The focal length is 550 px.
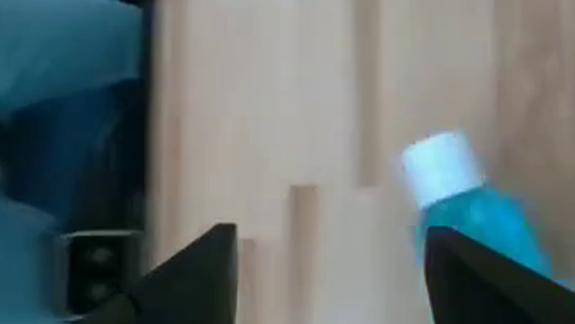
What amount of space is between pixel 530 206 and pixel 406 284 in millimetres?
52

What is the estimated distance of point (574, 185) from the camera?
6.40 inches

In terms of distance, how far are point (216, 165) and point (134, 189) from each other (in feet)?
0.198

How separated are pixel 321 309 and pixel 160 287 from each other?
0.513ft

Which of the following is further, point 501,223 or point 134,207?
point 134,207

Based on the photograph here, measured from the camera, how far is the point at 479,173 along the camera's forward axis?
0.546ft

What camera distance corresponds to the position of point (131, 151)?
30.6 centimetres

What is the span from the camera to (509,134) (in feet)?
0.576

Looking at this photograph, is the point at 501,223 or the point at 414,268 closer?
the point at 501,223

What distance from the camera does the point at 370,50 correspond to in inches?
8.31

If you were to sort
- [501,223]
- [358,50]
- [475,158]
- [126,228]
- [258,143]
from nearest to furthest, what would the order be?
[501,223] → [475,158] → [358,50] → [258,143] → [126,228]

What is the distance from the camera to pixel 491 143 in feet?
0.589

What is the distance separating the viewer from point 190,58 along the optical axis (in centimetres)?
28.5

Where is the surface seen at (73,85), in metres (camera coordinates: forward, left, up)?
(0.320, 0.126, 0.045)

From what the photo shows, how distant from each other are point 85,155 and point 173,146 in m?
0.050

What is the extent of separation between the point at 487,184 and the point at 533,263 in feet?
0.103

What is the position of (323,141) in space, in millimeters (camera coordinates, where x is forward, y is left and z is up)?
(226, -15, 8)

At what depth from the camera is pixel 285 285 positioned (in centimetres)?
23.7

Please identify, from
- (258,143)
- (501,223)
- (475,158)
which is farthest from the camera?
(258,143)

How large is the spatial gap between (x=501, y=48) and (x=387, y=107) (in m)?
0.045

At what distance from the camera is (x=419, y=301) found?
0.195 m

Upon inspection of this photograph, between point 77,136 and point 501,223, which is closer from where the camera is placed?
point 501,223

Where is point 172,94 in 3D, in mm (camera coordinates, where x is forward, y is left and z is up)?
(295, 62, 37)
